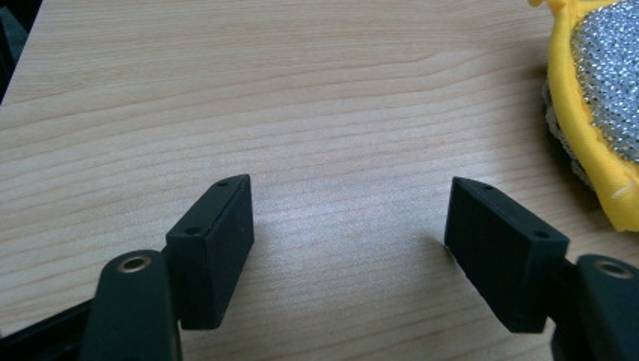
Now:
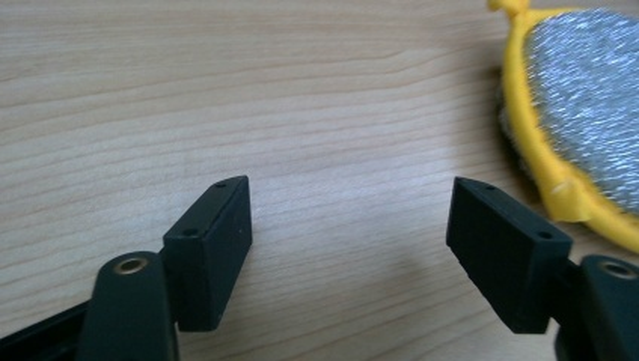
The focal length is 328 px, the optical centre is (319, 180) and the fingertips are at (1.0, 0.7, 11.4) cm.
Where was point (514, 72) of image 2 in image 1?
[562, 66]
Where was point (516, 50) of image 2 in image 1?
[563, 42]
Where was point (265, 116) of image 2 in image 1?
[293, 121]
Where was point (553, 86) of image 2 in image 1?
[610, 78]
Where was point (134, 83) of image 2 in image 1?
[169, 92]
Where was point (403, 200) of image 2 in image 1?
[435, 206]
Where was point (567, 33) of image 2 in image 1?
[624, 22]
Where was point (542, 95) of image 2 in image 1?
[596, 89]
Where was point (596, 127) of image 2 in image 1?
out of view
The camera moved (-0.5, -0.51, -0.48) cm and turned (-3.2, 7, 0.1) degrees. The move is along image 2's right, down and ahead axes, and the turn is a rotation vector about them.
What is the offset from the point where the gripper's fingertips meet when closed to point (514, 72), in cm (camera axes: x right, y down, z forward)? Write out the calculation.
In image 1: (562, 66)
Lens distortion: small
Without the rotation = (562, 66) rotated by (3.2, -7, -0.1) degrees = (509, 54)
Disparity in y = 54 - 72 = -18 px
Pixels from centre = 54 - 180 = -126 px
Depth = (focal length · move down - pixels from centre · move ahead) / disparity = (328 · (-0.51) - (-126) · (-0.48)) / (-18) = (-167.28 - 60.48) / (-18) = -227.76 / (-18) = 12.7 cm
Right of the camera = (x - centre x) · depth / focal length = (514 - 319) · 12.7 / 328 = 7.6 cm
Down from the camera = (y - centre y) · depth / focal length = (72 - 180) · 12.7 / 328 = -4.2 cm
From the fingertips = (right, down, depth) - fingertips = (7.6, -4.2, 12.7) - (1.0, 0.7, 11.4) = (6.6, -4.9, 1.3) cm
Is that point where the fingertips would close? no
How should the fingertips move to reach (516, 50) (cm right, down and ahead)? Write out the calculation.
In image 1: (563, 42)
Lens distortion: small
Without the rotation = (563, 42) rotated by (3.2, -7, -0.1) degrees = (510, 31)
Disparity in y = 31 - 50 = -19 px
Pixels from centre = 31 - 180 = -149 px
Depth = (focal length · move down - pixels from centre · move ahead) / disparity = (328 · (-0.51) - (-149) · (-0.48)) / (-19) = (-167.28 - 71.52) / (-19) = -238.8 / (-19) = 12.6 cm
Right of the camera = (x - centre x) · depth / focal length = (516 - 319) · 12.6 / 328 = 7.6 cm
Down from the camera = (y - centre y) · depth / focal length = (50 - 180) · 12.6 / 328 = -5.0 cm
From the fingertips = (right, down, depth) - fingertips = (7.6, -5.0, 12.6) - (1.0, 0.7, 11.4) = (6.6, -5.7, 1.2) cm
Is that point where the fingertips would close? no
